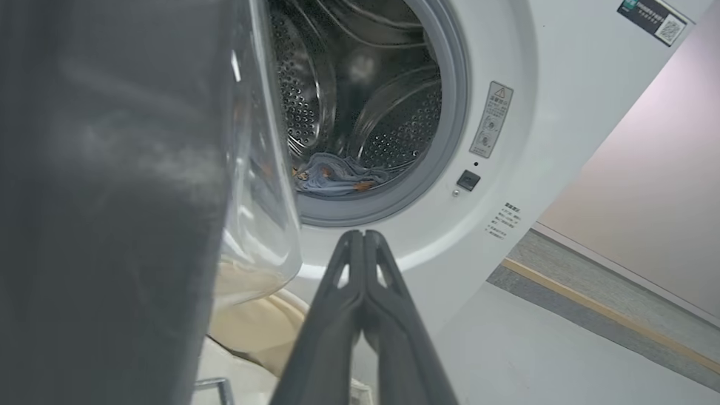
hey which is further back, the point at column 707, row 68 or the point at column 479, row 98
Answer in a sentence. -> Ranking the point at column 707, row 68 and the point at column 479, row 98 by depth, the farther comes out as the point at column 707, row 68.
Need depth of the point at column 703, row 69 from the camera. Report lengths in centimetres. Answer in a sentence. -> Along the camera's viewing axis, the point at column 703, row 69 is 111.6 centimeters out.
Please tell me the depth of the point at column 678, row 130 as seen from the camera. Report lengths in centimetres. Answer in a sentence. -> The point at column 678, row 130 appears at a camera distance of 122.0 centimeters.
Which one is farther, camera-wise: the point at column 540, row 153 or the point at column 562, row 336? Answer in a sentence. -> Depth comparison of the point at column 540, row 153 and the point at column 562, row 336: the farther is the point at column 562, row 336.
The point at column 698, row 9 — depth? Report lengths in centimetres. Answer in a sentence. -> Relative to the camera, the point at column 698, row 9 sits at a depth of 30.4 centimeters.
